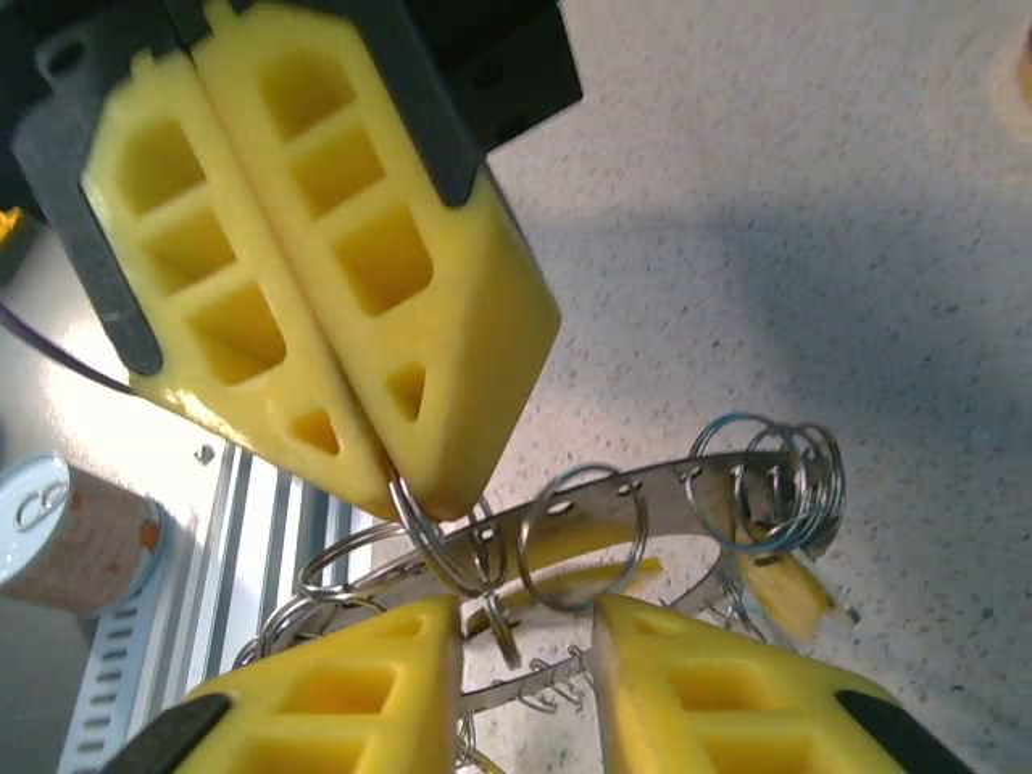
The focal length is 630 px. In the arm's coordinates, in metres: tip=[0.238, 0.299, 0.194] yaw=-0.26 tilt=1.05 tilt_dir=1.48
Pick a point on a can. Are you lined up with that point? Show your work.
Can: at (81, 539)
Going straight down, the gripper lands at: (665, 727)
Error right in the picture ≈ -0.278 m
Error up in the picture ≈ 0.088 m
Picture right, in the arm's axes = (cos(yaw), sin(yaw)) = (cos(-0.26), sin(-0.26)) = (0.966, -0.257)
Picture up, in the arm's axes = (-sin(yaw), cos(yaw)) = (0.257, 0.966)
Move = error right × picture right + error up × picture up = -0.278 × (0.966, -0.257) + 0.088 × (0.257, 0.966) = (-0.246, 0.156) m
Goal = tip + move = (0.238, 0.299) + (-0.246, 0.156) = (-0.008, 0.455) m
Length of the move = √((-0.246)² + 0.156²) = 0.291 m
Lined up (within 0.02 m)? 0.291 ≥ 0.02, so no
